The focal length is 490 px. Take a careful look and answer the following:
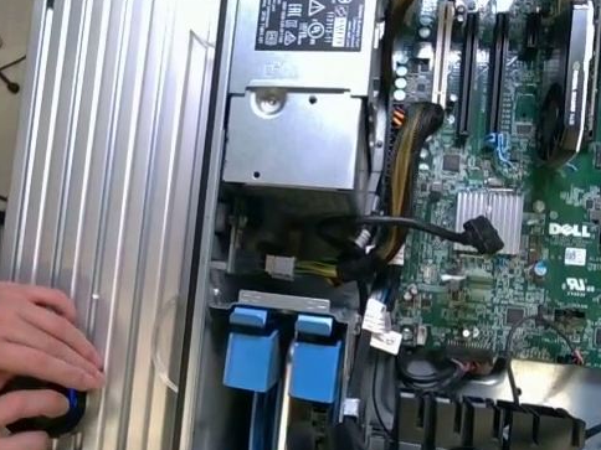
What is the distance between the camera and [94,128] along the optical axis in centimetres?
44.4

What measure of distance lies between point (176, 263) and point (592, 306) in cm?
31.7

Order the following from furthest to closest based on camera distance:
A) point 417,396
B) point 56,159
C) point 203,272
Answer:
point 56,159 > point 417,396 > point 203,272

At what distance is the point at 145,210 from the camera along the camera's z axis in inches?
16.76

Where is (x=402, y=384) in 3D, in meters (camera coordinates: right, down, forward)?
(0.076, 0.119, 0.357)

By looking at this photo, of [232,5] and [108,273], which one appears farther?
[108,273]

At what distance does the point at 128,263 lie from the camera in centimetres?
42.2

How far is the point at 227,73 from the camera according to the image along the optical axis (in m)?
0.237

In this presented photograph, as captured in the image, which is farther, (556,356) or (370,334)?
(556,356)

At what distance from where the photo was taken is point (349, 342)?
23.0 cm

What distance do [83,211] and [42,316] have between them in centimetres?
10.5

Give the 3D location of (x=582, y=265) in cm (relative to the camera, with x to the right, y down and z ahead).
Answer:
(19.5, 2.9, 34.1)

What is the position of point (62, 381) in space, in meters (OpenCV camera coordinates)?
(-0.184, 0.121, 0.364)

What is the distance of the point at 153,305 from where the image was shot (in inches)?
16.26

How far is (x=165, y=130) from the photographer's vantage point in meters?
0.431

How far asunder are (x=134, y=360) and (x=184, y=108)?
223 millimetres

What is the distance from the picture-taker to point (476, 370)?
0.356 meters

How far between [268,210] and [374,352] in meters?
0.152

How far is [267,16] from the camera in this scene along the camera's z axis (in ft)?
0.781

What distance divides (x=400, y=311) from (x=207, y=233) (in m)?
0.182

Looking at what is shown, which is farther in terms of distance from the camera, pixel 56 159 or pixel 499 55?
pixel 56 159

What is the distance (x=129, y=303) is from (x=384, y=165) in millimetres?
244

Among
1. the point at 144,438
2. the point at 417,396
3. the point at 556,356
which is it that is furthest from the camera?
the point at 144,438
